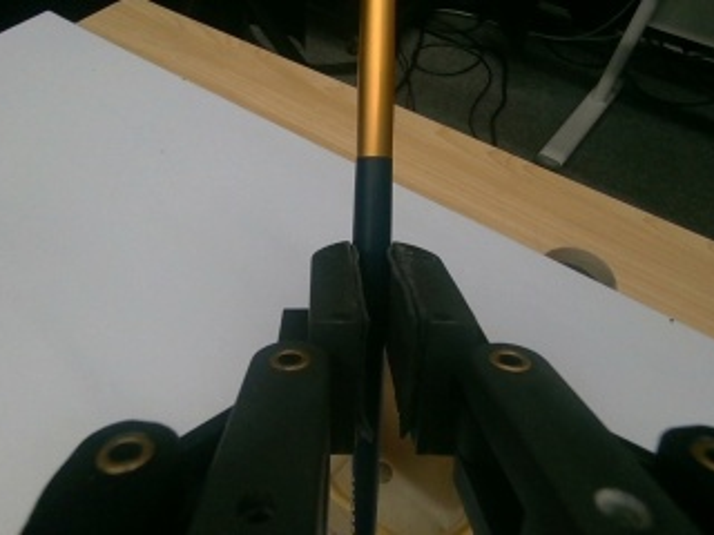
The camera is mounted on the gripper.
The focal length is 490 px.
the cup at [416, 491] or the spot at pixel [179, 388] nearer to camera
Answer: cup at [416, 491]
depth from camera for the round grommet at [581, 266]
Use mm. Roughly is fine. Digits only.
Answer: 335
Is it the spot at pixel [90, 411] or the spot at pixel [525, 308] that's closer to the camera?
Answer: spot at pixel [90, 411]
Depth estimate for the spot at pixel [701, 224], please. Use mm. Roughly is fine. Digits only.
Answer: 1292
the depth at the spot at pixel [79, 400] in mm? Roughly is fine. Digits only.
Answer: 247
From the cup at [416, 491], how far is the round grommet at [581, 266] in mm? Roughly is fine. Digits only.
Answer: 198
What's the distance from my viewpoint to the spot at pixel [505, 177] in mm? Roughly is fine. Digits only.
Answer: 382
